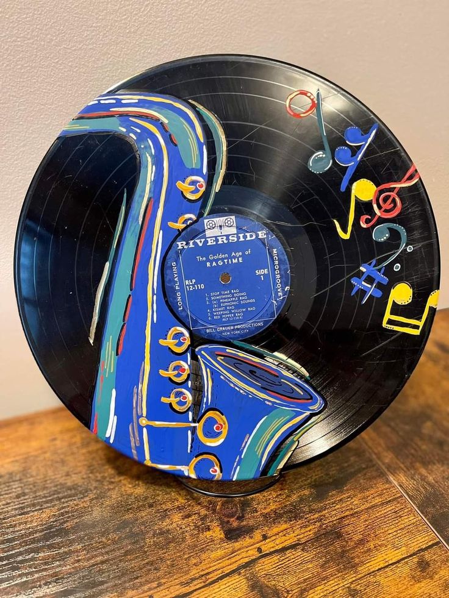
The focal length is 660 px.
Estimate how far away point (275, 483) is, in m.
0.534
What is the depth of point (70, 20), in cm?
50.7
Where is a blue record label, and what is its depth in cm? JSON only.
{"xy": [226, 277], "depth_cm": 48.5}
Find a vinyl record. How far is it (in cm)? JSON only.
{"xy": [226, 266], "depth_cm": 48.2}
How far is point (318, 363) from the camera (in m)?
0.488
